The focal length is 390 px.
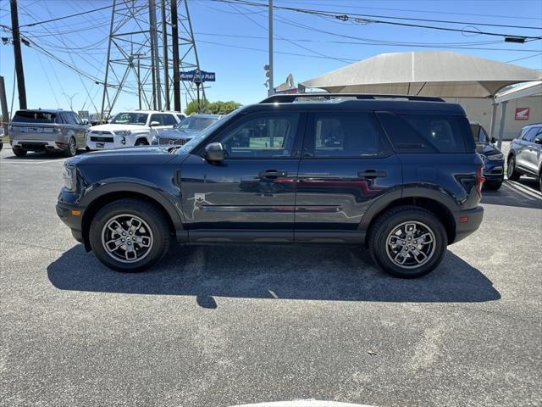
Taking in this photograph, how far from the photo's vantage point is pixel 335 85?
1528cm

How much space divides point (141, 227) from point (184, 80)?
1554 inches

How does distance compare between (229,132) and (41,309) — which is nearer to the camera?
(41,309)

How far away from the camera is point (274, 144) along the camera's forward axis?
159 inches

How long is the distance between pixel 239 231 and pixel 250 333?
4.14ft

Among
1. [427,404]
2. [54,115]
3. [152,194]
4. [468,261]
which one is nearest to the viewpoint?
[427,404]

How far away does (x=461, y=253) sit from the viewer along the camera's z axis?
503 cm

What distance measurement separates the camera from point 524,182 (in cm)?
1148

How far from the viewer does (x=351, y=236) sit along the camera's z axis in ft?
13.5

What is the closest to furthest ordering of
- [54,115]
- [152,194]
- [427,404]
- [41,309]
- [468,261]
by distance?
[427,404]
[41,309]
[152,194]
[468,261]
[54,115]

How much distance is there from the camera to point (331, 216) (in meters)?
4.05

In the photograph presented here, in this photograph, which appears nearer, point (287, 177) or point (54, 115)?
point (287, 177)

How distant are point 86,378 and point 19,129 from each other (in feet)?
47.0

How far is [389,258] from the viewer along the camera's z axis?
414 cm

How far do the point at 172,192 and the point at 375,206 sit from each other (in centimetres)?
208

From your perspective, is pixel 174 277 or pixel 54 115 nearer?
pixel 174 277

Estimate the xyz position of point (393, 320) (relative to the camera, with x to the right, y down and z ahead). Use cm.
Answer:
(103, 98, 329)

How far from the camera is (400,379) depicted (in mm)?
2547

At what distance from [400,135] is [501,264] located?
6.86 ft

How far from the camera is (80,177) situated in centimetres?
404

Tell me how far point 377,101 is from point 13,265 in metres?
4.35

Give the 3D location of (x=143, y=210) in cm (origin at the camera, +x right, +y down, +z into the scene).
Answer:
(-131, 7, 404)

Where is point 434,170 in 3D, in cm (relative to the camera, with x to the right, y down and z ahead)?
(166, -33, 400)
